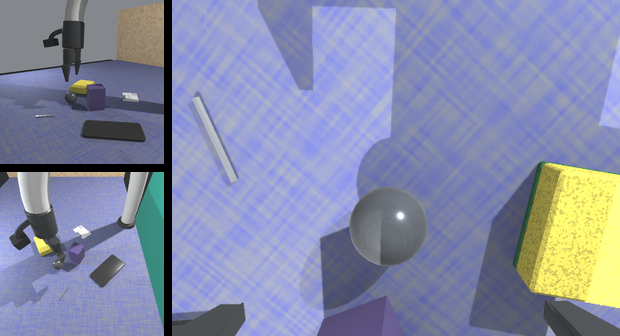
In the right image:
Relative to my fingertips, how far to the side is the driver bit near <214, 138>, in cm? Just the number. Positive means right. -11
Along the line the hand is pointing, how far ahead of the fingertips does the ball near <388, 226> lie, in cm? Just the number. 5
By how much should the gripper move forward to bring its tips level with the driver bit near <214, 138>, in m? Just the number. 0.09
